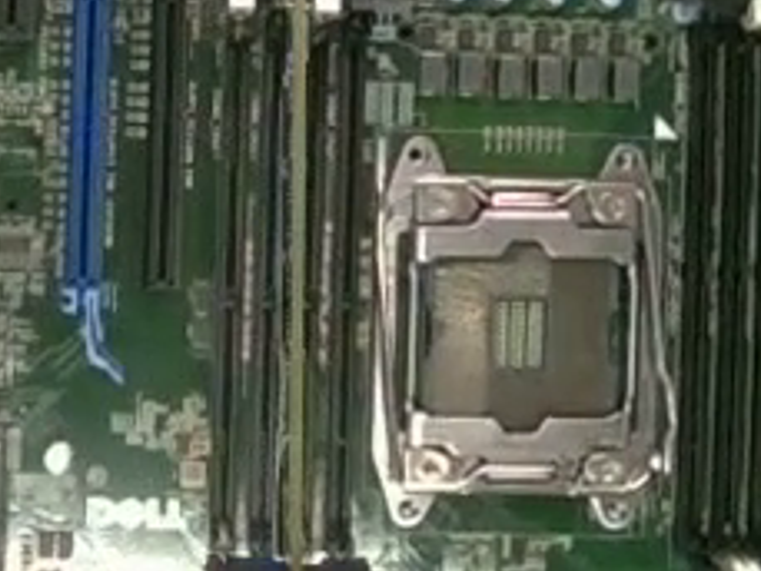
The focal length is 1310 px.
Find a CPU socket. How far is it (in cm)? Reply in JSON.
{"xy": [516, 330], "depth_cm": 34.6}
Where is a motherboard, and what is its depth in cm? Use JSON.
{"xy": [184, 174], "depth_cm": 34.6}
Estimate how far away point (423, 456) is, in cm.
34.4
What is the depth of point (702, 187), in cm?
34.9
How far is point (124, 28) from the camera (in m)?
0.346
